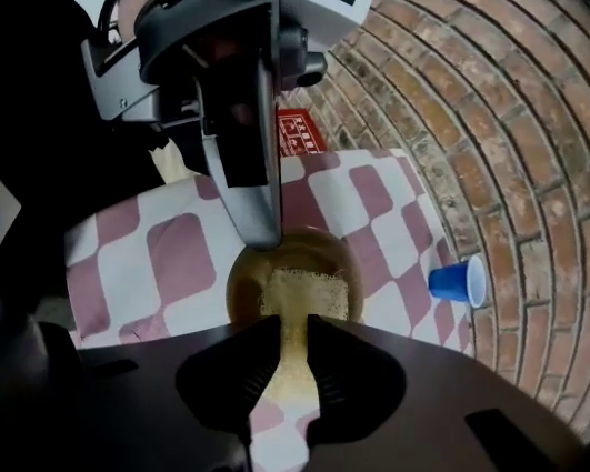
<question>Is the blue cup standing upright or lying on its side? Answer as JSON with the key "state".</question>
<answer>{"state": "lying on its side"}</answer>
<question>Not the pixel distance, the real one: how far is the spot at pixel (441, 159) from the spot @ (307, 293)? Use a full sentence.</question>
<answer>Measured point to point, the spot at pixel (441, 159) and the spot @ (307, 293) are 355 mm apart.</answer>
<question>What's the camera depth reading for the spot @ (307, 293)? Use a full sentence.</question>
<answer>Relative to the camera, the spot @ (307, 293) sits at a depth of 128 mm.</answer>
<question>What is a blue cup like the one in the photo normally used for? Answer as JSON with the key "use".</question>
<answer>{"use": "holding drinks"}</answer>
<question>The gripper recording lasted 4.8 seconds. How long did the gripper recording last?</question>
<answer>The gripper recording lasted 4.8 seconds.</answer>
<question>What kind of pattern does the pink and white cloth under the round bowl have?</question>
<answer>A checkered pattern</answer>
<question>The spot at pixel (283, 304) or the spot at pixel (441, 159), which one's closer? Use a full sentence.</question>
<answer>Out of the spot at pixel (441, 159) and the spot at pixel (283, 304), closest to the camera is the spot at pixel (283, 304).</answer>
